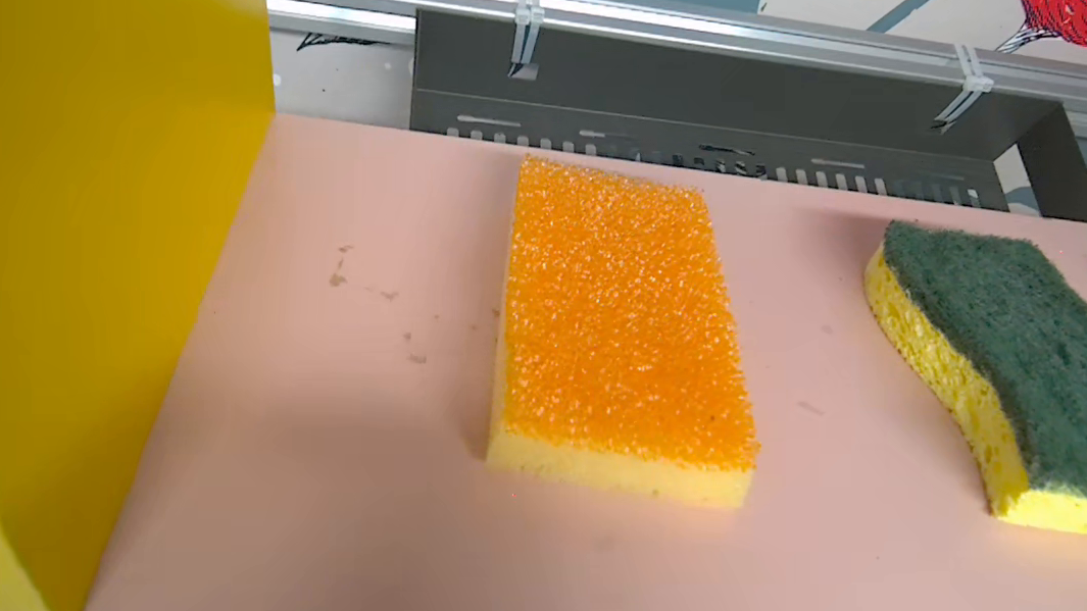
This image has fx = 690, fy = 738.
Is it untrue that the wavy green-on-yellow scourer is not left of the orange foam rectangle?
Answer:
no
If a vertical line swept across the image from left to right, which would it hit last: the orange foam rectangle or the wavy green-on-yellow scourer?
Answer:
the wavy green-on-yellow scourer
